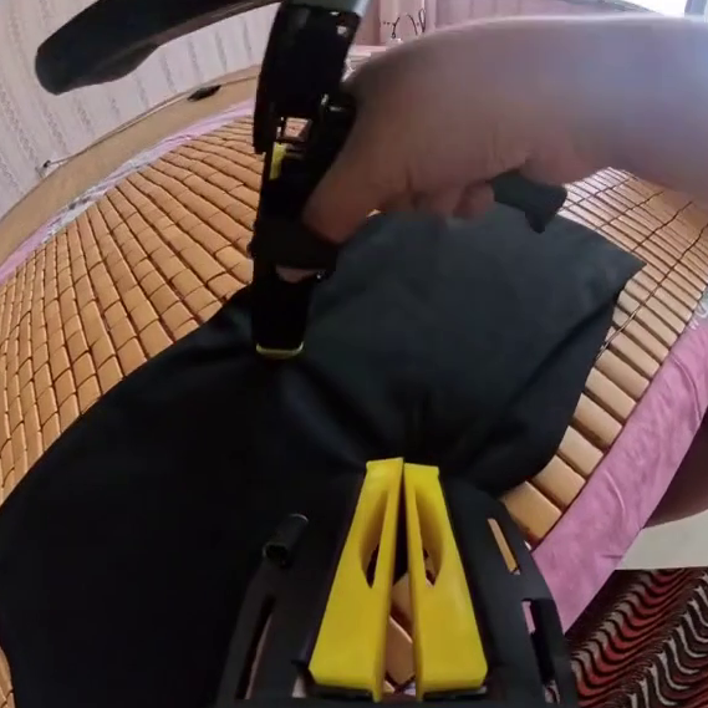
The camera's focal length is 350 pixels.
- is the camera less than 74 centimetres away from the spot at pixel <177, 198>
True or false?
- True.
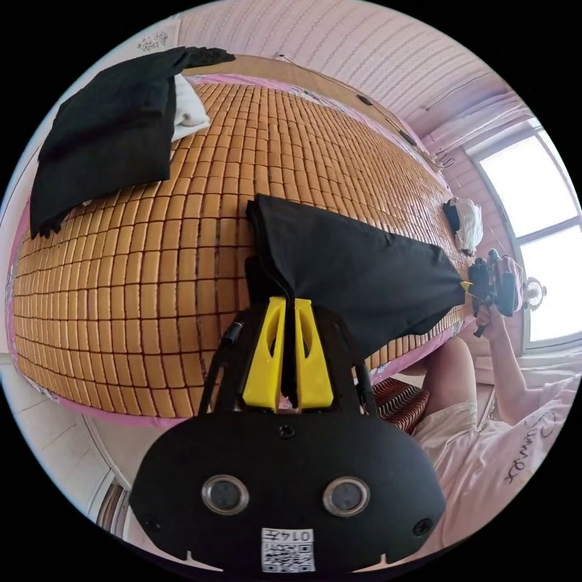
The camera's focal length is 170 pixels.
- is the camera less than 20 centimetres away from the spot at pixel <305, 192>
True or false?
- False.
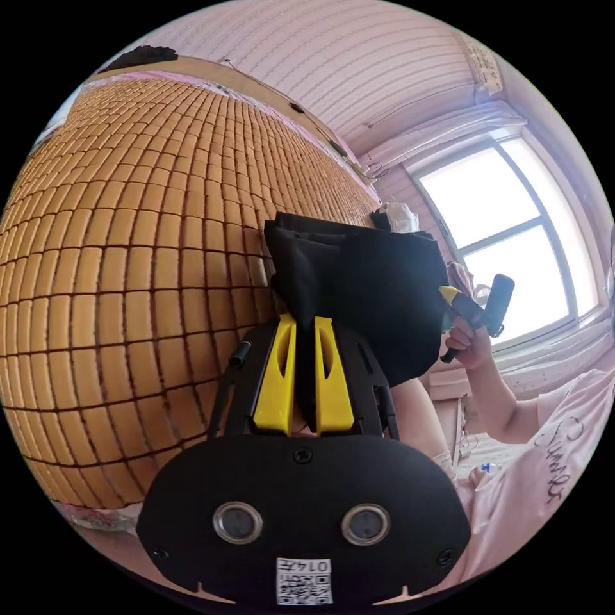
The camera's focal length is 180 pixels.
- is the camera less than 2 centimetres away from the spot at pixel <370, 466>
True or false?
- False.
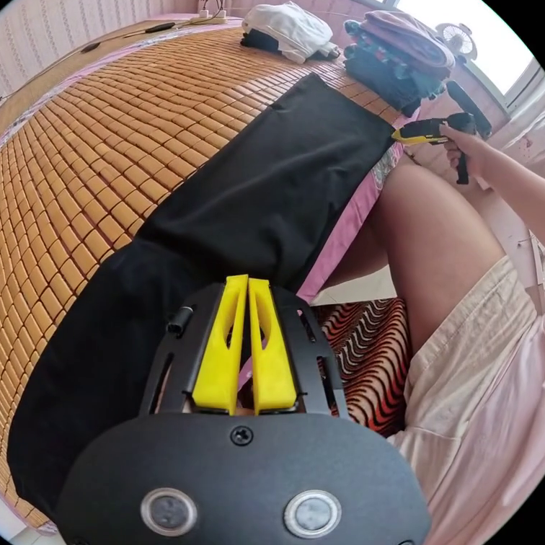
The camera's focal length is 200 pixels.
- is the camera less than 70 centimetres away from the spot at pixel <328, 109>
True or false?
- True.
